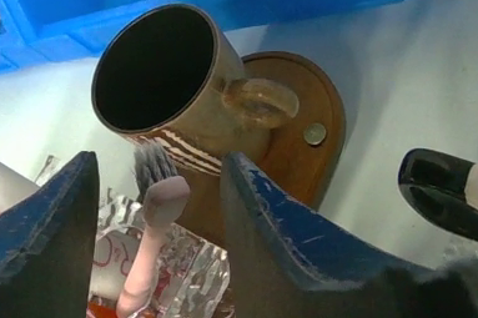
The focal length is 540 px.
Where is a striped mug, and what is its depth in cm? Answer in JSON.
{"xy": [212, 114], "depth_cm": 22.5}
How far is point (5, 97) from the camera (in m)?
0.491
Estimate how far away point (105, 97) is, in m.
0.253
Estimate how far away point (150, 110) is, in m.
0.266
